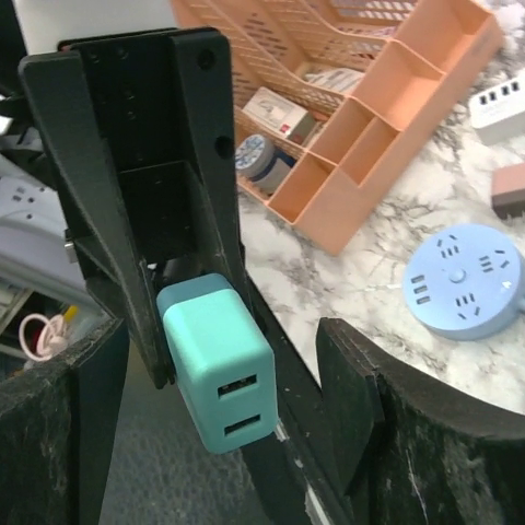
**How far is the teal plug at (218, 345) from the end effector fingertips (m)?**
0.013 metres

